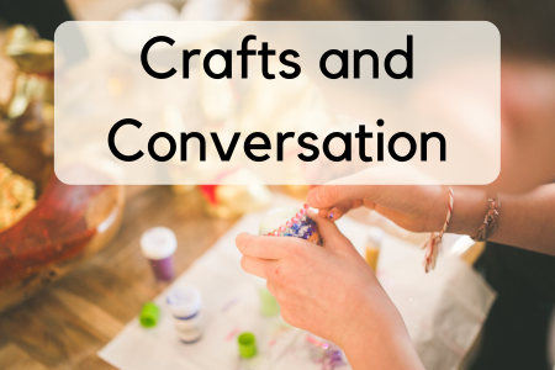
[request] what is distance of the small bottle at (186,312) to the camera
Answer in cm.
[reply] 49.0 cm
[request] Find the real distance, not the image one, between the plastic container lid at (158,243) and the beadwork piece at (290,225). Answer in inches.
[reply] 7.0 in
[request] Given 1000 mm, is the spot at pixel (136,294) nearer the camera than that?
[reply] yes
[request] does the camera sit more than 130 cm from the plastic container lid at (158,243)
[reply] no
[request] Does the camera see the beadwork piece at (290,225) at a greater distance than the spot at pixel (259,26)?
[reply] no
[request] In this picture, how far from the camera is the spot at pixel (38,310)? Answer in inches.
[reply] 21.9 in
